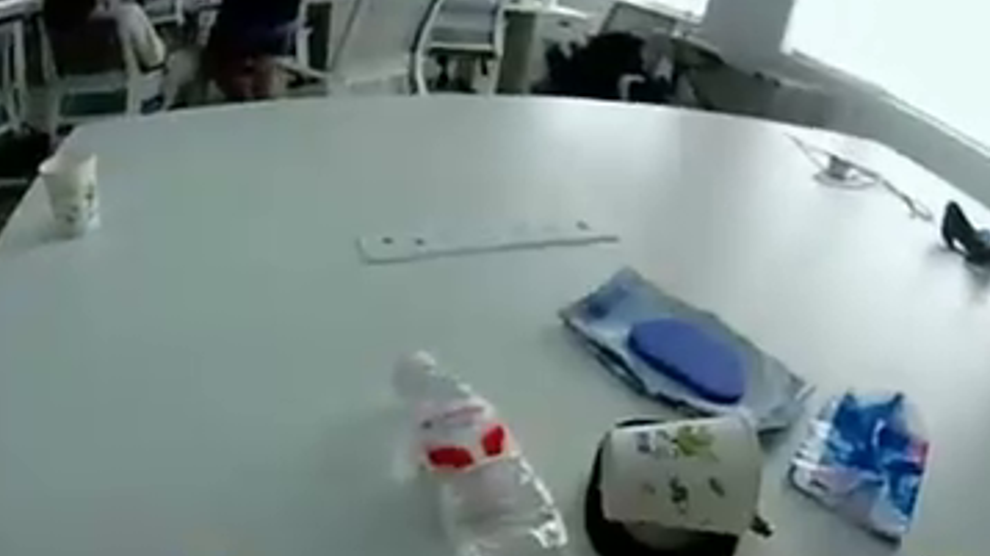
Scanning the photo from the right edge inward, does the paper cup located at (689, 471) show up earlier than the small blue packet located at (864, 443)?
no
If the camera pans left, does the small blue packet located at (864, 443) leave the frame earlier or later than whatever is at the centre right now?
earlier
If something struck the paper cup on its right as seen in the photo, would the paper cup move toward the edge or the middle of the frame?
the middle
